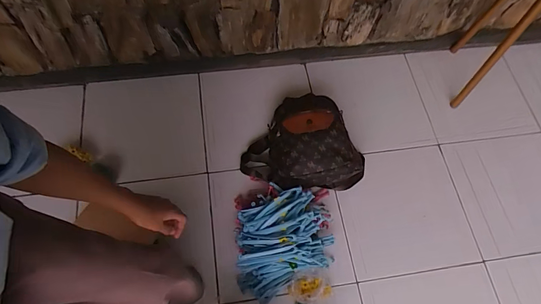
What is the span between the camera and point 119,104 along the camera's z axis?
125.5cm

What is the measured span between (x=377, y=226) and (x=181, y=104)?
795 millimetres

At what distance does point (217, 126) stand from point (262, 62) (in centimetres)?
30.7

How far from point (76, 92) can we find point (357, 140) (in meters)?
1.031

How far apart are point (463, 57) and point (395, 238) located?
0.755 m

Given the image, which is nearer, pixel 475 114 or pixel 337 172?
pixel 337 172

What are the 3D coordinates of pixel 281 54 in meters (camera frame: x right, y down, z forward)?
(0.038, -0.340, 1.258)

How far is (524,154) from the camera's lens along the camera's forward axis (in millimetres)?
1230

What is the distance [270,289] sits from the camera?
979 millimetres

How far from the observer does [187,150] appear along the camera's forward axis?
4.604 feet

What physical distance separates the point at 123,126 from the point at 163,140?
0.149 meters

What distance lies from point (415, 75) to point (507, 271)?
73.9 centimetres

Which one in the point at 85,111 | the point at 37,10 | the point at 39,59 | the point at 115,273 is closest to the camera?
the point at 115,273

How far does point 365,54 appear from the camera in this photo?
1317 millimetres

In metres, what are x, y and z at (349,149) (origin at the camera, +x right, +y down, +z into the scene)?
(0.224, -0.008, 1.017)

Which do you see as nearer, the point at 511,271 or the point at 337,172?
the point at 337,172

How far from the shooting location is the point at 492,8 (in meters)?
1.189

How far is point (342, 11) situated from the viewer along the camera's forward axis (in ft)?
3.766

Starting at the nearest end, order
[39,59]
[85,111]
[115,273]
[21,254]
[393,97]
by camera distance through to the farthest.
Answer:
[21,254] → [115,273] → [39,59] → [85,111] → [393,97]

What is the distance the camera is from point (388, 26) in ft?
4.017

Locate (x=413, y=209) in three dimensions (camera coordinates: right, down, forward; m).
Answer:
(0.451, 0.182, 1.141)

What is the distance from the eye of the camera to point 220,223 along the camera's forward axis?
1057mm
